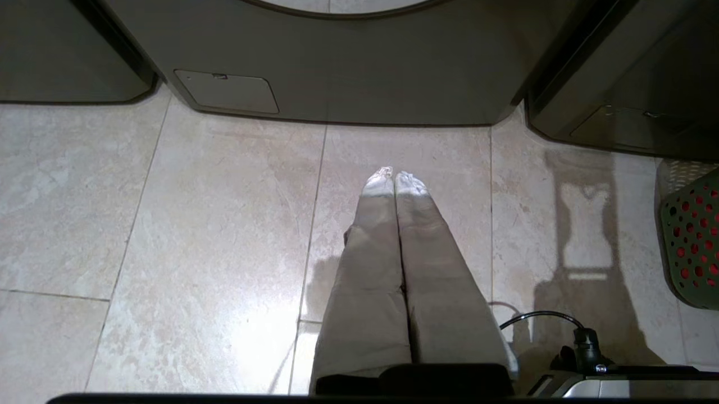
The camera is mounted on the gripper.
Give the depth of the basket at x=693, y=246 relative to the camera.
approximately 0.601 metres
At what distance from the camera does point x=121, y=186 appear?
approximately 0.711 metres
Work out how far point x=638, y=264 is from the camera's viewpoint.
approximately 0.669 metres
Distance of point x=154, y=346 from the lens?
approximately 0.638 metres
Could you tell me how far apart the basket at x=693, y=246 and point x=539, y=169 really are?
approximately 0.268 metres
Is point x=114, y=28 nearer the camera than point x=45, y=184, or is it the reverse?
point x=114, y=28
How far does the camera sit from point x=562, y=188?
approximately 0.712 metres
